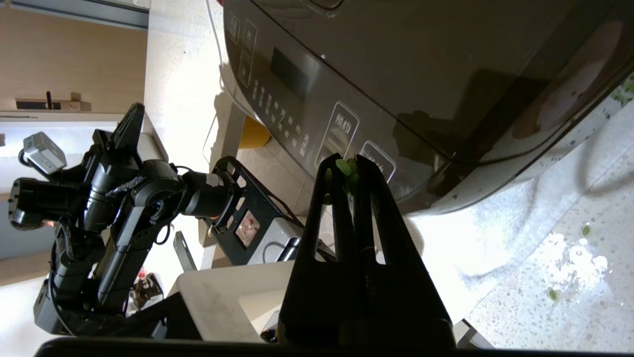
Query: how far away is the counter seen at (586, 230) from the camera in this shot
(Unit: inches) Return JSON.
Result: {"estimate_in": 9.7}
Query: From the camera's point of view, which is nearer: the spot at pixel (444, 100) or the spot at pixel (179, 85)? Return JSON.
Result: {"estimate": "spot at pixel (444, 100)"}
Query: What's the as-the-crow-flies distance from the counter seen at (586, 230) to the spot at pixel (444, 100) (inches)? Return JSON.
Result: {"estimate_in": 8.4}
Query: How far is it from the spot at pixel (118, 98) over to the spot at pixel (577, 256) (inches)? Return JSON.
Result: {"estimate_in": 93.0}
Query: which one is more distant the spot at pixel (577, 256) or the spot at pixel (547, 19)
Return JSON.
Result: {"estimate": "spot at pixel (577, 256)"}
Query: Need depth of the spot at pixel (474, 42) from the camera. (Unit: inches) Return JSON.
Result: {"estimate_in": 4.5}
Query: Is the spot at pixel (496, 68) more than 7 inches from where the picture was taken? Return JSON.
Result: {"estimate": false}
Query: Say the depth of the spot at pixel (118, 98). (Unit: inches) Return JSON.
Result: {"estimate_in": 79.3}
